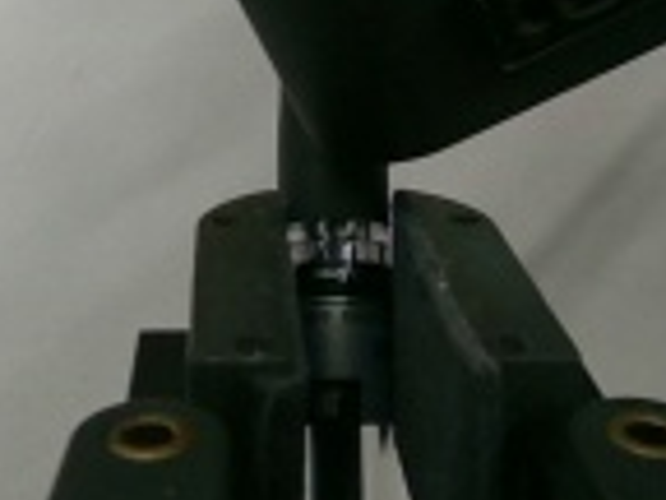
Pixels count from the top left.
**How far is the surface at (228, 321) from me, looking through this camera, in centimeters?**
7.7 cm

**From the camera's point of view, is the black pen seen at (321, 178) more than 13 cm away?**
nope

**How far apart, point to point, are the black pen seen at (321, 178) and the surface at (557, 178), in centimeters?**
12.7 cm

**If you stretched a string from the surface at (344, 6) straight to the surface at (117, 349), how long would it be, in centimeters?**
12.1 cm

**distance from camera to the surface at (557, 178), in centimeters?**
20.8 cm

